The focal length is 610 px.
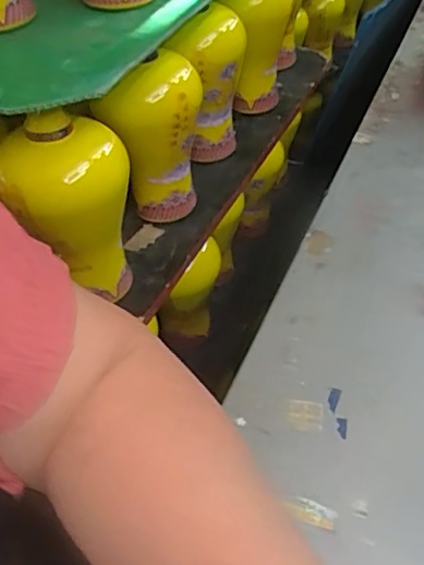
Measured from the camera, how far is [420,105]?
0.669 meters

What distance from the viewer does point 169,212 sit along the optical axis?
66.0 centimetres

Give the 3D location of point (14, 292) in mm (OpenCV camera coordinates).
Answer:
(-79, 4, 253)

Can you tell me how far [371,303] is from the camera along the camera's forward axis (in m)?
0.482

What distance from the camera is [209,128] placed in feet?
2.296

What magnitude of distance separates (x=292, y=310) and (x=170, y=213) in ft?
0.765

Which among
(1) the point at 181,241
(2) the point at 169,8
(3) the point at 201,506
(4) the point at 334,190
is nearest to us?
(3) the point at 201,506

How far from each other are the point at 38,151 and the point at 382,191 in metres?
0.309

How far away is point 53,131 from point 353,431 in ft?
0.998

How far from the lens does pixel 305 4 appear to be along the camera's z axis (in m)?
1.086

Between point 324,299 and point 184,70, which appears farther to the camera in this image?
point 184,70

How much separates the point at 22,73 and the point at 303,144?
3.601 feet

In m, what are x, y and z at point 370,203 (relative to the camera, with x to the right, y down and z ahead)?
(0.148, -0.074, 0.560)

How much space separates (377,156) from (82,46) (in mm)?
305

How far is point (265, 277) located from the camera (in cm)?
106.3

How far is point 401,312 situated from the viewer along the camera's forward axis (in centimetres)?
47.6

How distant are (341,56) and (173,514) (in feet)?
3.970

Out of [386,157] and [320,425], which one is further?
[386,157]

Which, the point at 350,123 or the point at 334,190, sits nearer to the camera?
the point at 334,190

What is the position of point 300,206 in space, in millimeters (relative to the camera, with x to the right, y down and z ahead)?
(159, -136, 1079)

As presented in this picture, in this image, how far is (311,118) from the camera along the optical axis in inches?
54.03

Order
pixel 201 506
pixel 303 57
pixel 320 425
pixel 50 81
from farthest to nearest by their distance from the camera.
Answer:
pixel 303 57, pixel 50 81, pixel 320 425, pixel 201 506

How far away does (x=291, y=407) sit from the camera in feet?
1.379
